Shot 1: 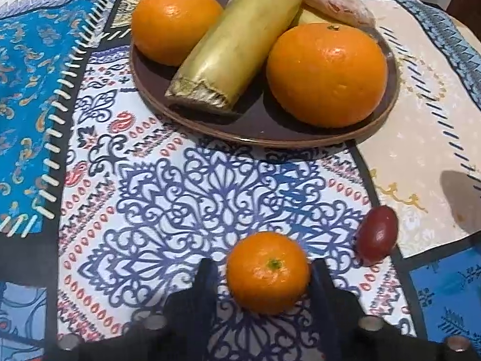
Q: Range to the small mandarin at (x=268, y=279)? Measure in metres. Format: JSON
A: {"result_m": 0.104}
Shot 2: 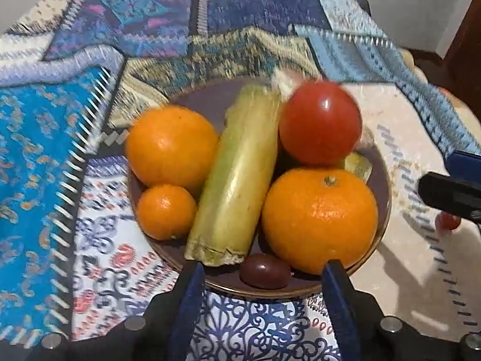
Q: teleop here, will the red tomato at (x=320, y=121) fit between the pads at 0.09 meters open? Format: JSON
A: {"result": true}
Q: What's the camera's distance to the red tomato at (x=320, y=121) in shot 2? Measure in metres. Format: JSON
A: {"result_m": 0.146}
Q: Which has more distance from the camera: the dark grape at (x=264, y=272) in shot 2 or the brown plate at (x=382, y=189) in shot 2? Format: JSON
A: {"result": "brown plate"}
